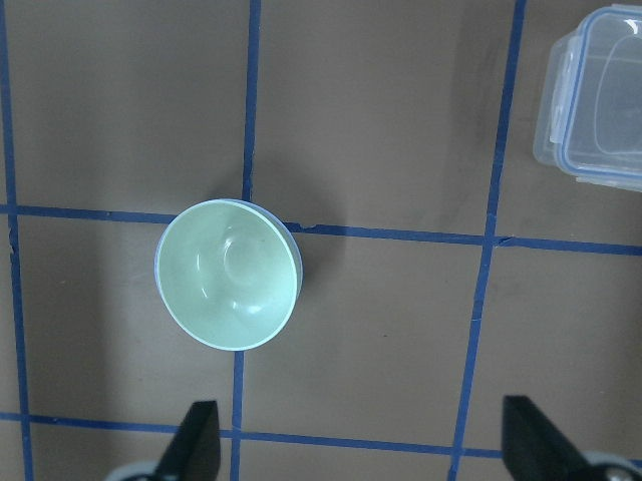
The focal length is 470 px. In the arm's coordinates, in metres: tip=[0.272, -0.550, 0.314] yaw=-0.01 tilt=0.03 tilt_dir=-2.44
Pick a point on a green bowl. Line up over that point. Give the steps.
Green bowl: pixel (228, 268)
Going straight down, the gripper lands at: (343, 255)
Error right in the image ≈ -0.117 m
Error up in the image ≈ -0.009 m
Image right, in the arm's axes = (cos(yaw), sin(yaw)) = (cos(-0.01), sin(-0.01)) = (1.000, -0.010)
Image up, in the arm's axes = (-sin(yaw), cos(yaw)) = (0.010, 1.000)
Move = error right × image right + error up × image up = -0.117 × (1.000, -0.010) + (-0.009) × (0.010, 1.000) = (-0.117, -0.008) m
Target = tip + move = (0.272, -0.550) + (-0.117, -0.008) = (0.155, -0.558) m
Length of the move = √((-0.117)² + (-0.008)²) = 0.117 m
Lined up before the move (within 0.02 m)? 0.117 ≥ 0.02, so no
